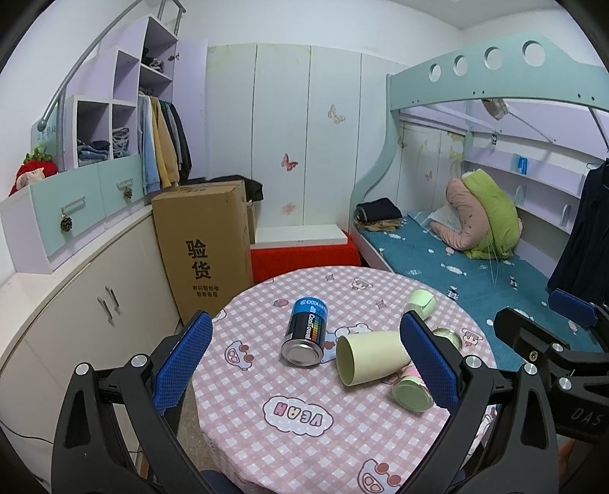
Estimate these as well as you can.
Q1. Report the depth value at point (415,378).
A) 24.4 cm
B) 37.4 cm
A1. A

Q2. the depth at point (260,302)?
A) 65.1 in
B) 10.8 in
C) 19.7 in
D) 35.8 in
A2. C

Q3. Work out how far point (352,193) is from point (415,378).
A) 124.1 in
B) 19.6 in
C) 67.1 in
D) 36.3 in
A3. C

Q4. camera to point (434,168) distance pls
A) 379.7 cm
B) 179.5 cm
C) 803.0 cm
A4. B

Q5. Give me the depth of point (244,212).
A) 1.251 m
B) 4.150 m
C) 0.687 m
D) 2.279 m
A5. A

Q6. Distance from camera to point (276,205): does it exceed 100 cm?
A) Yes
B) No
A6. A

